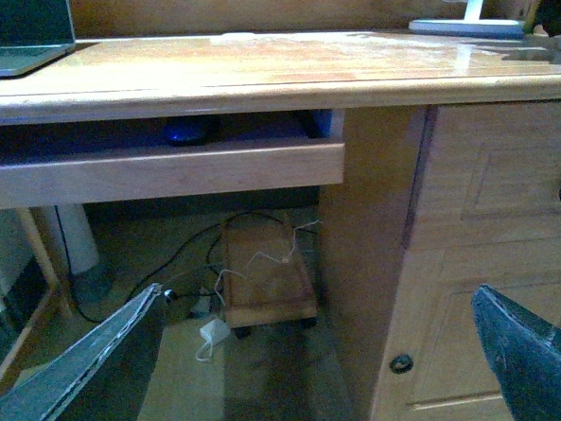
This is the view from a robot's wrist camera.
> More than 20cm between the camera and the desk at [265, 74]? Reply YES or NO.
YES
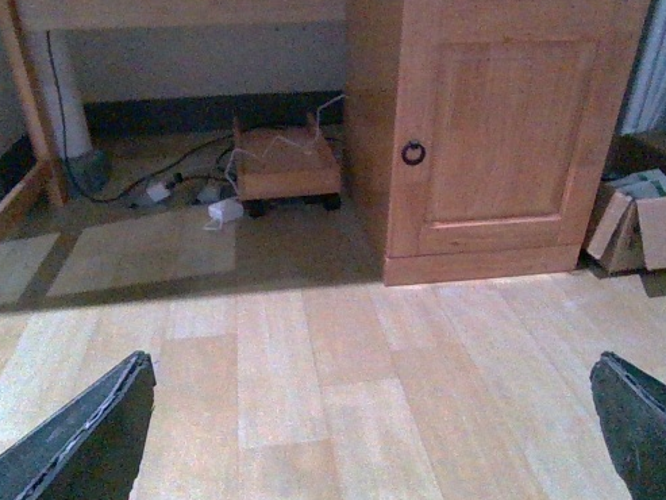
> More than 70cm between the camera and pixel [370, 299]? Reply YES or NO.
YES
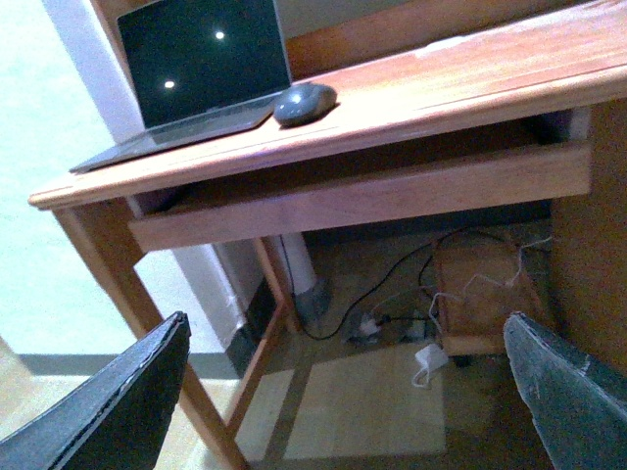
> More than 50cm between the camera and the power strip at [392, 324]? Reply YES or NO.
YES
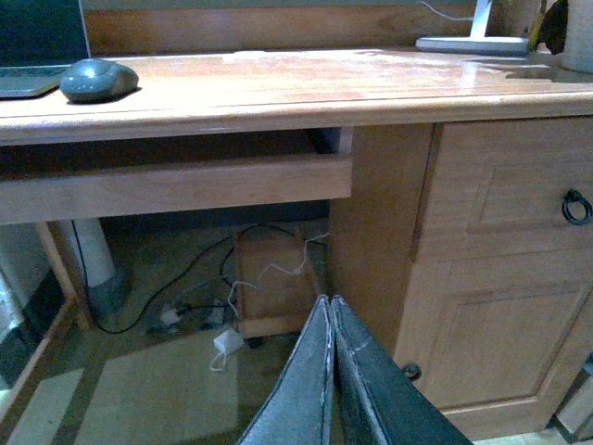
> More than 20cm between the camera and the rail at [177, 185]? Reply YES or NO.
YES
